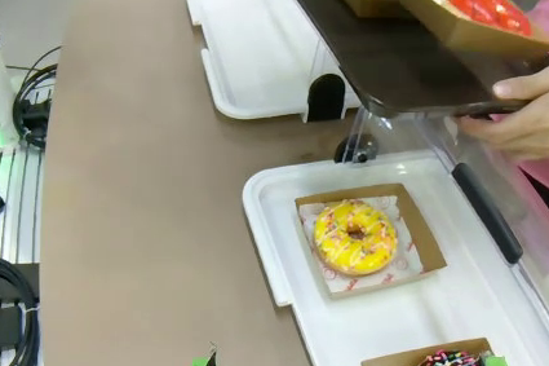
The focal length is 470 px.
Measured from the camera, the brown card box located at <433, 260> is 20.5 in away.
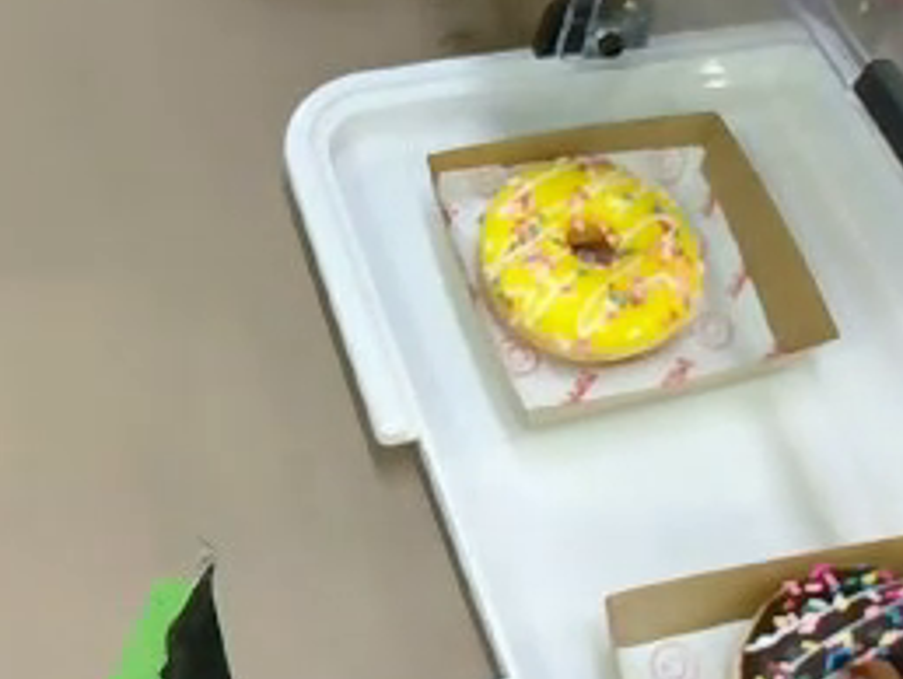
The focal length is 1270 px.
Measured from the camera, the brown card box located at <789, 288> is 20.9 in away.
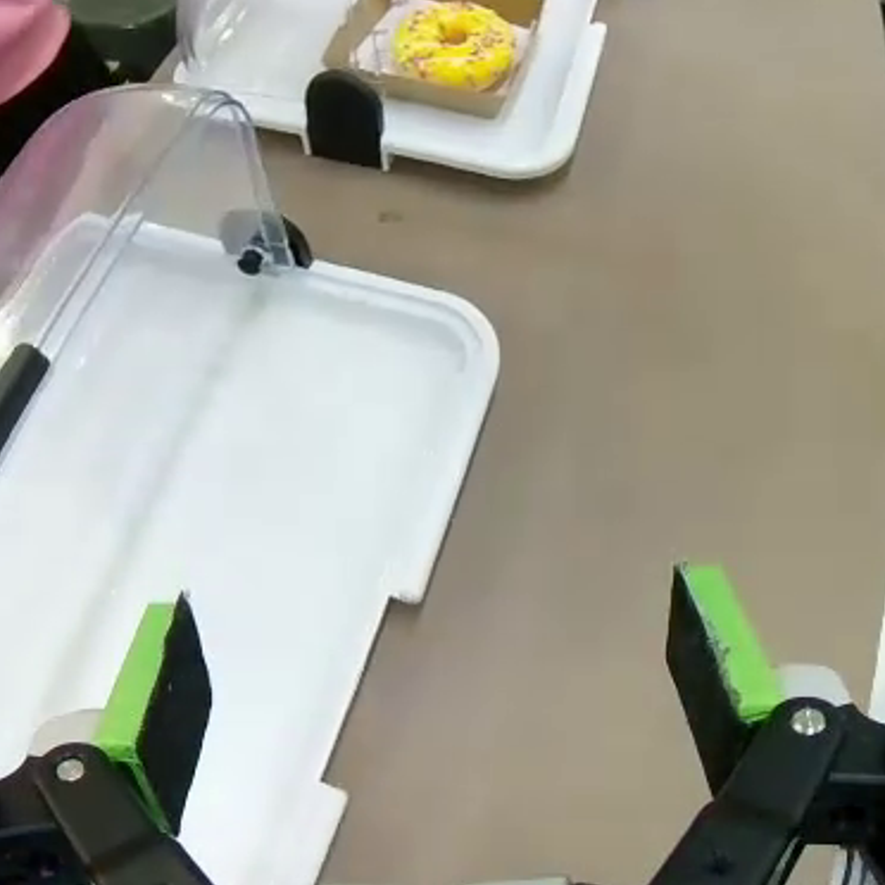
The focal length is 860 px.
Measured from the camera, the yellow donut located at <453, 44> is 24.7 in away.
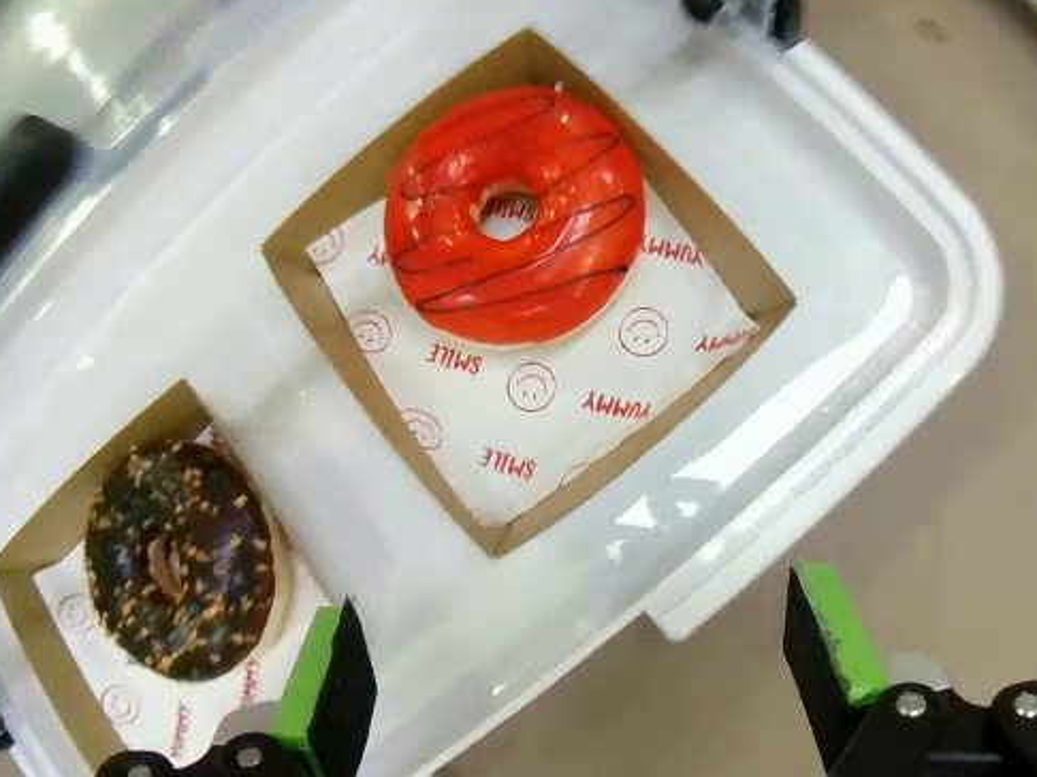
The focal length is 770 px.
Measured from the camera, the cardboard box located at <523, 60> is 10.7 in away.
